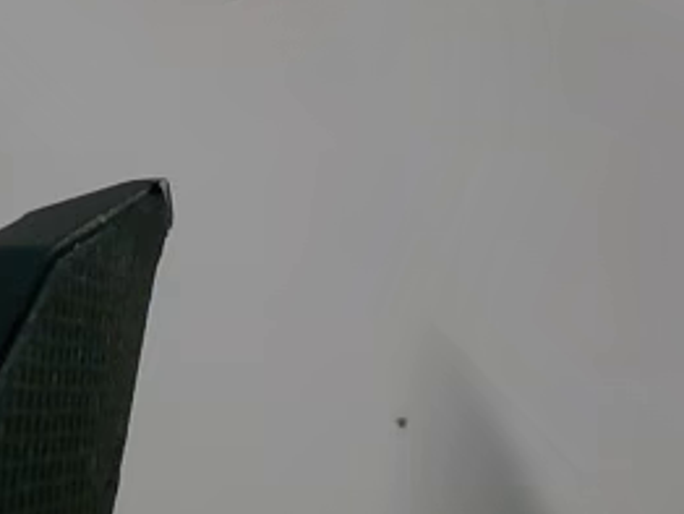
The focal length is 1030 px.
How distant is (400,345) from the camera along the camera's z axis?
16.1 cm

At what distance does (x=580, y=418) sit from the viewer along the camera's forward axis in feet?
0.485

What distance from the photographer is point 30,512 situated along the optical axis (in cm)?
7.2

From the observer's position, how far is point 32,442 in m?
0.072

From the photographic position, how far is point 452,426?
0.154 m

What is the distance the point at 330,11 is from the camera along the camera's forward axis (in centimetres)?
19.8

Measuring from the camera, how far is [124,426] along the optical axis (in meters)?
0.093

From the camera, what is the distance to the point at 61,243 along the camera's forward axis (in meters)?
0.079
